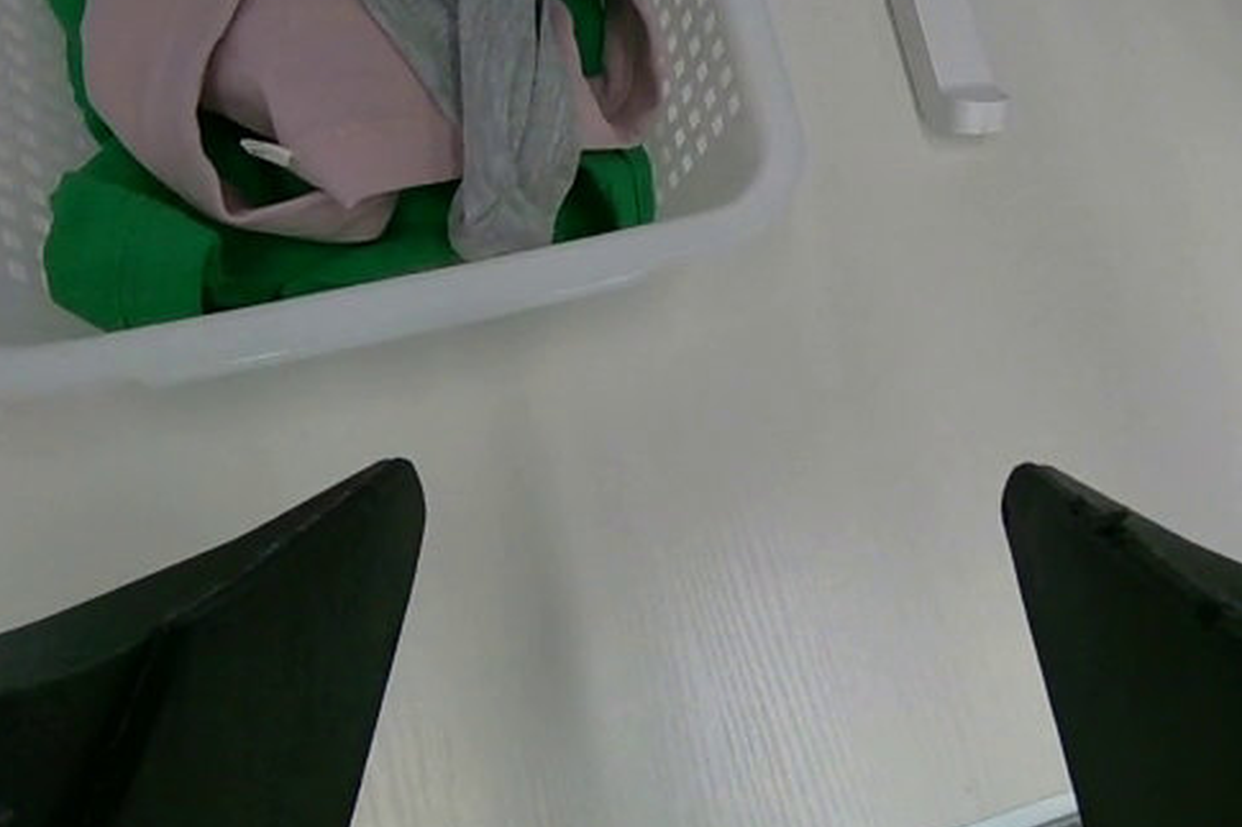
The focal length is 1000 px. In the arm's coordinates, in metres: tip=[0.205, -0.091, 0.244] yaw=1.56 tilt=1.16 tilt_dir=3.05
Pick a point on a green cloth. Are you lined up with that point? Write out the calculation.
Green cloth: at (134, 259)
Where the gripper would land if lowered vertically: (601, 584)
Offset right in the image ≈ -0.150 m
Offset up in the image ≈ 0.085 m
Image right, in the arm's axes = (cos(yaw), sin(yaw)) = (cos(1.56), sin(1.56)) = (0.011, 1.000)
Image up, in the arm's axes = (-sin(yaw), cos(yaw)) = (-1.000, 0.011)
Move = offset right × image right + offset up × image up = -0.150 × (0.011, 1.000) + 0.085 × (-1.000, 0.011) = (-0.087, -0.149) m
Goal = tip + move = (0.205, -0.091) + (-0.087, -0.149) = (0.118, -0.240) m
Length of the move = √((-0.087)² + (-0.149)²) = 0.173 m
Lined up (within 0.02 m)? 0.173 ≥ 0.02, so no
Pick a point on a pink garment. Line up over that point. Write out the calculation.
Pink garment: at (231, 21)
Where the gripper would land if lowered vertically: (601, 584)
Offset right in the image ≈ -0.129 m
Offset up in the image ≈ 0.159 m
Image right, in the arm's axes = (cos(yaw), sin(yaw)) = (cos(1.56), sin(1.56)) = (0.011, 1.000)
Image up, in the arm's axes = (-sin(yaw), cos(yaw)) = (-1.000, 0.011)
Move = offset right × image right + offset up × image up = -0.129 × (0.011, 1.000) + 0.159 × (-1.000, 0.011) = (-0.160, -0.127) m
Goal = tip + move = (0.205, -0.091) + (-0.160, -0.127) = (0.045, -0.218) m
Length of the move = √((-0.160)² + (-0.127)²) = 0.204 m
Lined up before moving (within 0.02 m)? 0.204 ≥ 0.02, so no
